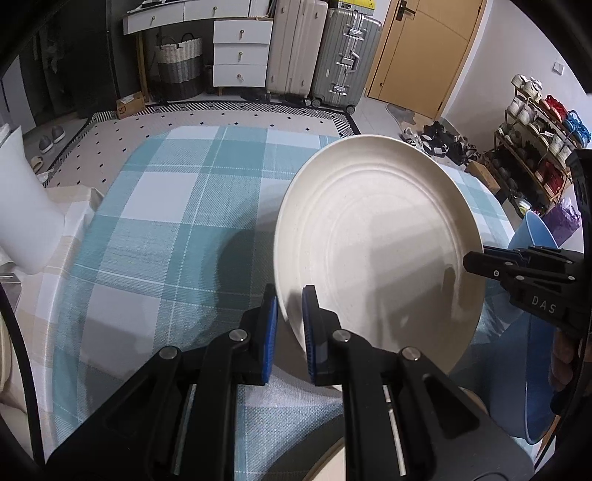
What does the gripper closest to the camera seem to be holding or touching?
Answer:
Its fingers are at the edge of a tilted, off-white round plate, with the rim appearing to sit between them.
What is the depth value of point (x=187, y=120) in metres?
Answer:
about 1.37 metres
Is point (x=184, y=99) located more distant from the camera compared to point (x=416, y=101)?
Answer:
no
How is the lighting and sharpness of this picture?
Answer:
Fairly bright and mostly sharp, with soft shadows and dark corners.
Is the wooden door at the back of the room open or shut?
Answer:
The wooden door looks shut.
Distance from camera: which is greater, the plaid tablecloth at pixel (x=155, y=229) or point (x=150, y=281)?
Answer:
the plaid tablecloth at pixel (x=155, y=229)
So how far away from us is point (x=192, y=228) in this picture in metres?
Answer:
about 0.22 metres
